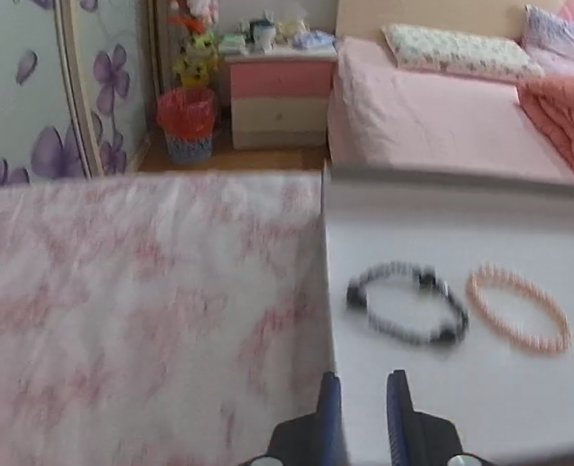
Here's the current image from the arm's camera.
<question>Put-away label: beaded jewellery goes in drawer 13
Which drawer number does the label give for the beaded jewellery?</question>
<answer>Drawer 13</answer>
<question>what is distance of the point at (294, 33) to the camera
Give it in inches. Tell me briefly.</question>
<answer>71.7 inches.</answer>
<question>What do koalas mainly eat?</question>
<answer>Koalas mainly eat eucalyptus leaves.</answer>
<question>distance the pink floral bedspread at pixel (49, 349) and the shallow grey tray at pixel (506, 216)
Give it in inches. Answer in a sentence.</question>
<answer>That's roughly 12.6 inches.</answer>
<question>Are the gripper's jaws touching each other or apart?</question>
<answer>The gripper's jaws are apart, with a gap between them.</answer>
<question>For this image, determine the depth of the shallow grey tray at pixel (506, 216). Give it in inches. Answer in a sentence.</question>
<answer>The shallow grey tray at pixel (506, 216) sits about 11.6 inches away.</answer>
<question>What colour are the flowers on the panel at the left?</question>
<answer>Purple</answer>
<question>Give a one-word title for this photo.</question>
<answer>Bracelets</answer>
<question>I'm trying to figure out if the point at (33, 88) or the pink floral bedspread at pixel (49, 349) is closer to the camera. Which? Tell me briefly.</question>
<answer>The pink floral bedspread at pixel (49, 349), it seems.</answer>
